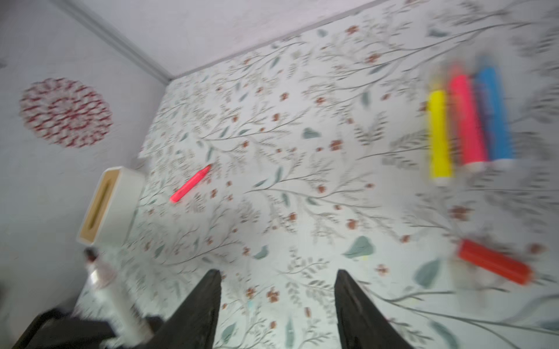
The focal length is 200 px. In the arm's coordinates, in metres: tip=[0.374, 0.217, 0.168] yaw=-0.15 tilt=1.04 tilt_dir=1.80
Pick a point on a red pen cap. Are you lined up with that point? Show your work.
Red pen cap: at (478, 255)
Spot straight below the gripper: (351, 276)
Error right in the image: about 0.105 m
Error up in the image: about 0.014 m
Image right, in the arm's axes = (cos(yaw), sin(yaw)) = (cos(-0.15), sin(-0.15)) = (0.989, -0.149)
Image up, in the arm's axes = (-sin(yaw), cos(yaw)) = (0.149, 0.989)
Move = error right * image right + error up * image up = 0.105 * (0.989, -0.149) + 0.014 * (0.149, 0.989) = (0.106, -0.002) m
Target = tip + move = (0.374, 0.217) + (0.106, -0.002) = (0.480, 0.215) m
Length of the move = sqrt(0.106^2 + (-0.002)^2) = 0.106 m
Lined up (within 0.02 m)? 0.106 >= 0.02, so no
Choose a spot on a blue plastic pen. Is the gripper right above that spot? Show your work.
Blue plastic pen: at (488, 81)
Spot straight below the gripper: (351, 276)
Error right in the image: about 0.162 m
Error up in the image: about 0.159 m
Image right, in the arm's axes = (cos(yaw), sin(yaw)) = (cos(-0.15), sin(-0.15)) = (0.989, -0.149)
Image up, in the arm's axes = (-sin(yaw), cos(yaw)) = (0.149, 0.989)
Move = error right * image right + error up * image up = 0.162 * (0.989, -0.149) + 0.159 * (0.149, 0.989) = (0.184, 0.133) m
Target = tip + move = (0.374, 0.217) + (0.184, 0.133) = (0.558, 0.350) m
Length of the move = sqrt(0.184^2 + 0.133^2) = 0.227 m
Lined up (within 0.02 m)? 0.227 >= 0.02, so no
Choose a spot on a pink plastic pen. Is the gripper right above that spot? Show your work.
Pink plastic pen: at (202, 172)
Spot straight below the gripper: (351, 276)
Error right in the image: about -0.258 m
Error up in the image: about 0.175 m
Image right, in the arm's axes = (cos(yaw), sin(yaw)) = (cos(-0.15), sin(-0.15)) = (0.989, -0.149)
Image up, in the arm's axes = (-sin(yaw), cos(yaw)) = (0.149, 0.989)
Move = error right * image right + error up * image up = -0.258 * (0.989, -0.149) + 0.175 * (0.149, 0.989) = (-0.229, 0.212) m
Target = tip + move = (0.374, 0.217) + (-0.229, 0.212) = (0.145, 0.429) m
Length of the move = sqrt((-0.229)^2 + 0.212^2) = 0.312 m
Lined up (within 0.02 m)? 0.312 >= 0.02, so no
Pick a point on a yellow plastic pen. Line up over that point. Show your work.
Yellow plastic pen: at (441, 164)
Spot straight below the gripper: (351, 276)
Error right in the image: about 0.105 m
Error up in the image: about 0.090 m
Image right, in the arm's axes = (cos(yaw), sin(yaw)) = (cos(-0.15), sin(-0.15)) = (0.989, -0.149)
Image up, in the arm's axes = (-sin(yaw), cos(yaw)) = (0.149, 0.989)
Move = error right * image right + error up * image up = 0.105 * (0.989, -0.149) + 0.090 * (0.149, 0.989) = (0.117, 0.073) m
Target = tip + move = (0.374, 0.217) + (0.117, 0.073) = (0.491, 0.290) m
Length of the move = sqrt(0.117^2 + 0.073^2) = 0.138 m
Lined up already (within 0.02 m)? 0.138 >= 0.02, so no
